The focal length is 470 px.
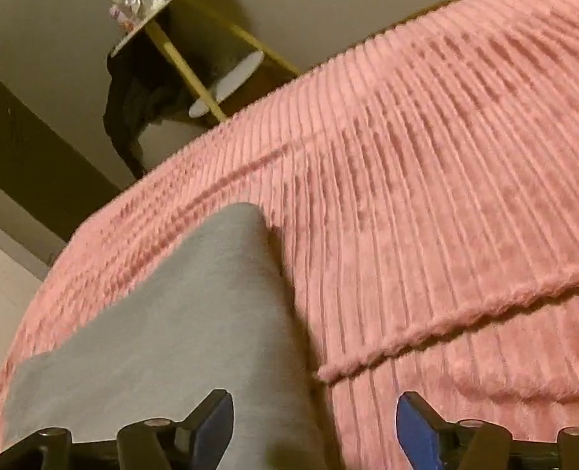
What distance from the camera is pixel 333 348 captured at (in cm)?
24.8

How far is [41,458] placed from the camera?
73mm

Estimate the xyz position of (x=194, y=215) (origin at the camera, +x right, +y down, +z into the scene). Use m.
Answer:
(-0.099, -0.022, 0.492)

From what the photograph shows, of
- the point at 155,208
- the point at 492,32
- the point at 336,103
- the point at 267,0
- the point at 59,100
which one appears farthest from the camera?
the point at 59,100

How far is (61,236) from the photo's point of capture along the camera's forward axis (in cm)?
304.3

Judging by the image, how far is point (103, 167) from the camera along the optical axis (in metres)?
2.626

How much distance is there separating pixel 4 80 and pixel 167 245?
245.3cm

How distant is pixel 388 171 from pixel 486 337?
0.518 feet

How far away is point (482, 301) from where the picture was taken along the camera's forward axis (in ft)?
0.658

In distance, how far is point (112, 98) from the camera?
2026 millimetres

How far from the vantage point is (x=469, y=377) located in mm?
182

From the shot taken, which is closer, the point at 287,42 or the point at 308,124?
the point at 308,124

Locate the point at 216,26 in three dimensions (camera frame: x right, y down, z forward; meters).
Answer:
(-0.319, -0.912, 1.903)

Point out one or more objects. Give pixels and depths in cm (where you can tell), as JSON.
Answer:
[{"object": "small round side table", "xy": [173, 54], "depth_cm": 170.8}, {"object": "pants", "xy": [203, 343]}, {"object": "bedspread", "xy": [562, 210], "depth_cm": 20.2}]

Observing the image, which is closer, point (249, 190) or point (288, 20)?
point (249, 190)

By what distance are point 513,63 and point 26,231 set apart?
3244 millimetres

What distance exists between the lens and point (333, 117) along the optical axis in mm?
428

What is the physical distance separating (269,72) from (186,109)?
1.290 feet
